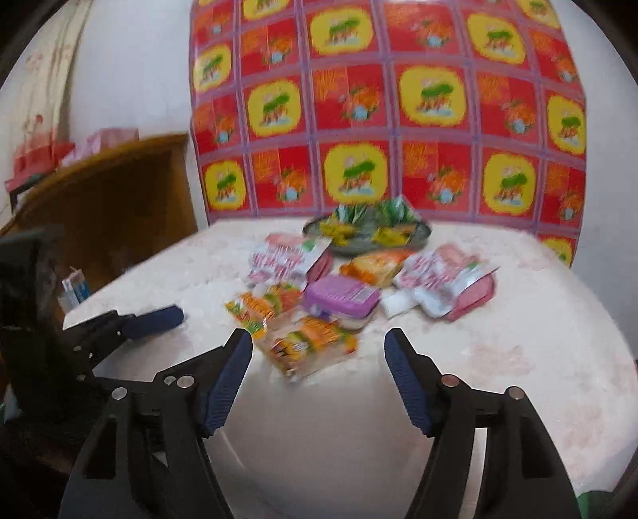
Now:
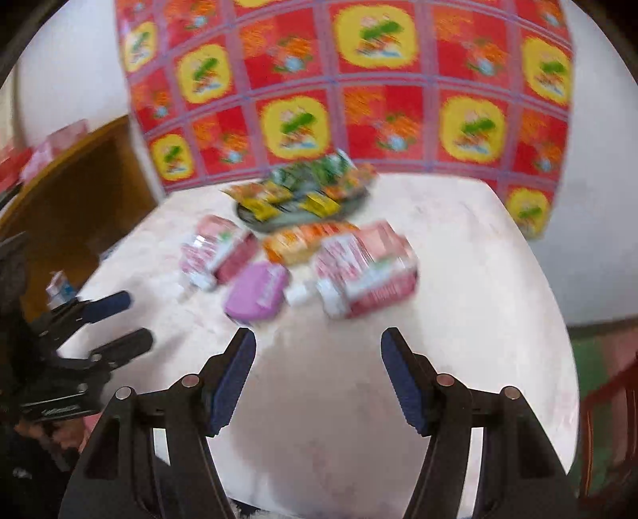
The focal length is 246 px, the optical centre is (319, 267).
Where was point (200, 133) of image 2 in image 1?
[259, 165]
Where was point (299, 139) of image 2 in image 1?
[357, 185]
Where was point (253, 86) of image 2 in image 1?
[321, 127]
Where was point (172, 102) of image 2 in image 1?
[236, 129]
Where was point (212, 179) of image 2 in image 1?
[263, 214]
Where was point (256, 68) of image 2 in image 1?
[325, 112]
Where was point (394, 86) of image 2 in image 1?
[445, 143]
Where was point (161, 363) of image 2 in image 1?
hidden
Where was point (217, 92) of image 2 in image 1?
[284, 128]
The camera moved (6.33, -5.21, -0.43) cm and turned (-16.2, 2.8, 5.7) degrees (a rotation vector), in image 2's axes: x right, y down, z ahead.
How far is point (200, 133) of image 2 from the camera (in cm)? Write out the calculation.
Same point in image 1: (259, 165)
Lens distortion: too large to triangulate
Estimated depth ≈ 38.2 cm
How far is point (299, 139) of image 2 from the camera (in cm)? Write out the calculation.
Same point in image 1: (357, 185)
Lens distortion: too large to triangulate
Estimated depth ≈ 37.0 cm
